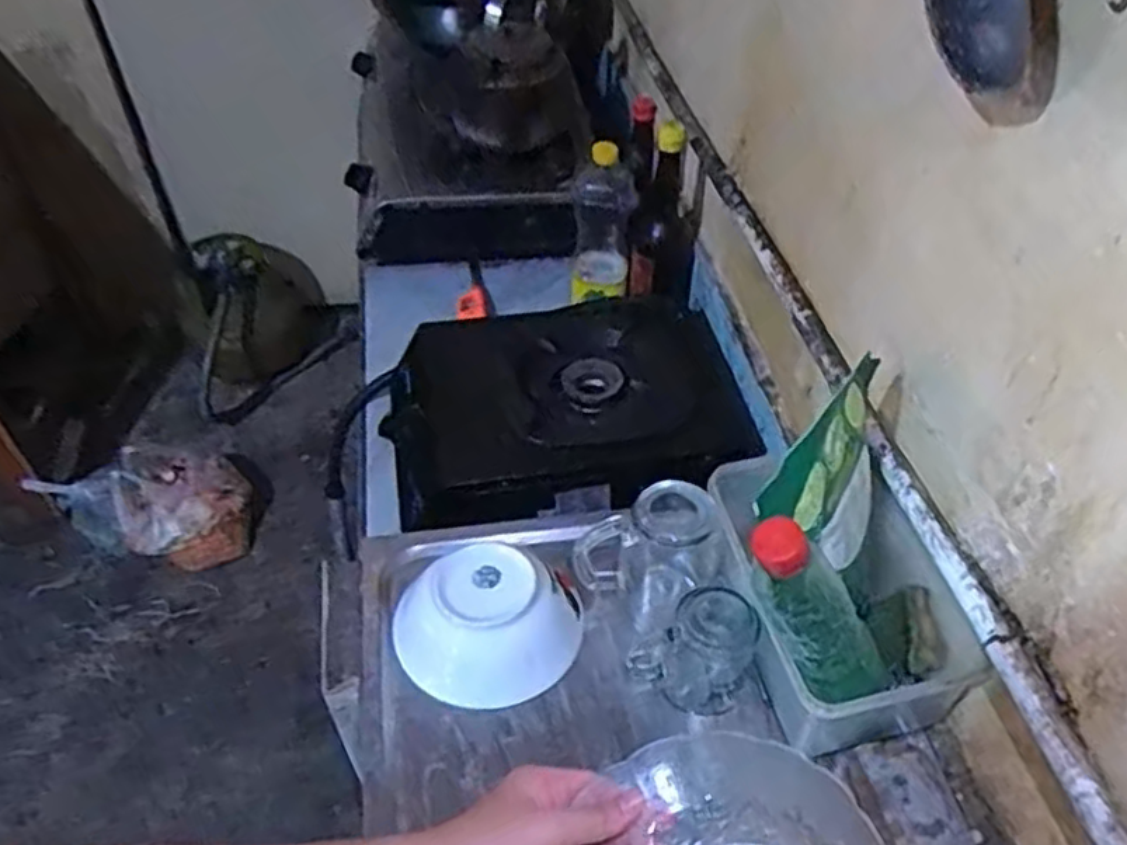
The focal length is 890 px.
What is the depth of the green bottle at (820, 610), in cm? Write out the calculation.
Opposite edges: (760, 520), (859, 699)
True size ≈ 13.7 cm
Size in the image = √((859 - 760)² + (699 - 520)²) = 205 px
Distance = focal length × true size / size in the image = 890 × 13.7 / 205 = 59.5 cm
